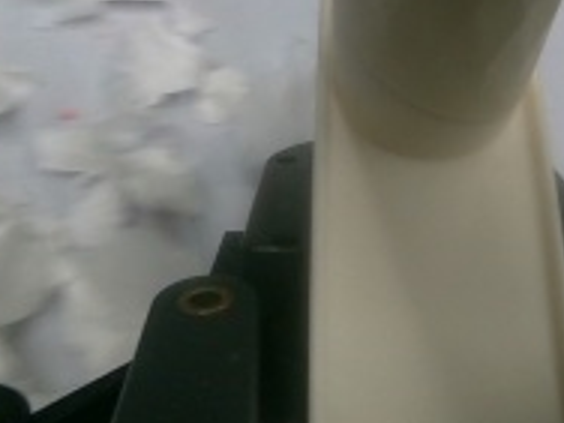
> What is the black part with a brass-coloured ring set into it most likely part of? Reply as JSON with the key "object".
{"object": "robot gripper"}
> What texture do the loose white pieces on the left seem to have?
They look crumpled and uneven, with ragged edges.
> What distance is the spot located at [436, 271] from the camera at? A rough figure will do.
Looks like 77 millimetres.
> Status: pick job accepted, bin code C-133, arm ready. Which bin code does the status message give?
The bin code is C-133.
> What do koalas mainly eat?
Koalas mainly eat eucalyptus leaves.
> Assess if the spot at [178, 118] is at a larger distance from the camera than the spot at [403, 415]. (yes/no)
Yes
> Range to the spot at [43, 142]? A rough figure will do.
Depth: 186 millimetres.
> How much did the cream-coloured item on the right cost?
I can't tell from the photo what it cost.
